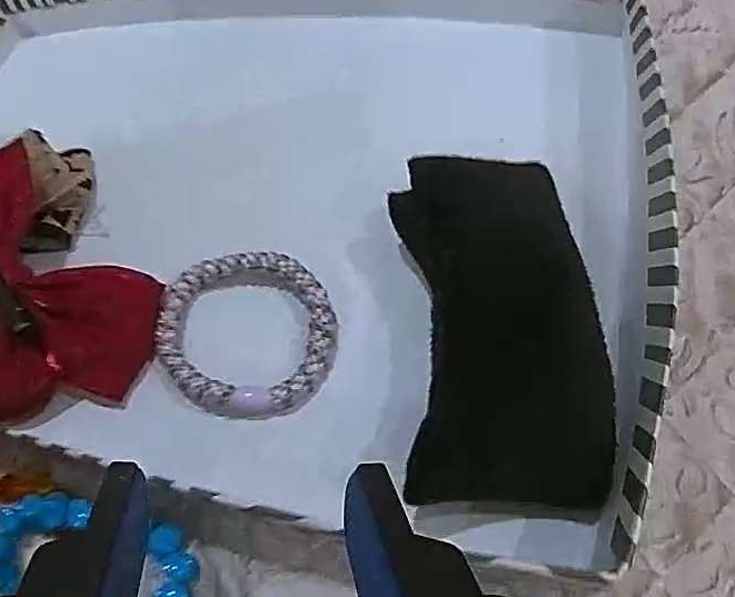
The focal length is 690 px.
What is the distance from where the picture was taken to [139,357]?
0.211 metres

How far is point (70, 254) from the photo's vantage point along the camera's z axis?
246 millimetres

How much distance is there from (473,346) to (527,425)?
2.5cm

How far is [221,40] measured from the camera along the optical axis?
0.300 metres

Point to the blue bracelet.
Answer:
[164,590]

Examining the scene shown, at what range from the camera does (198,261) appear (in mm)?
235

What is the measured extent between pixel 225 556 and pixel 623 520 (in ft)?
0.354

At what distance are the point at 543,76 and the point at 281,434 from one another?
171 mm

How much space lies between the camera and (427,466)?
161 mm

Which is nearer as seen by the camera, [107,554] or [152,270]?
[107,554]

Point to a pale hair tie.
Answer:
[255,337]

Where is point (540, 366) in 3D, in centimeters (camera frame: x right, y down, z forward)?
(4.3, 1.6, 16.5)

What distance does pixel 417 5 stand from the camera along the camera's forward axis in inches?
11.06

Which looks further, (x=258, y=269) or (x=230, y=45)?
(x=230, y=45)

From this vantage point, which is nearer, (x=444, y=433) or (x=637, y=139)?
(x=444, y=433)

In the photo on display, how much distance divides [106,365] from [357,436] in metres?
0.083

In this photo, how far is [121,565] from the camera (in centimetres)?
9.0

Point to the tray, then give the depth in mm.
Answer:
[658,212], 189 mm

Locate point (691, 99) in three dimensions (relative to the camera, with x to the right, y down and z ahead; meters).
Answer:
(0.132, -0.077, 0.245)

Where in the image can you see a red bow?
(52,318)

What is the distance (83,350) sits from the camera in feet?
0.682
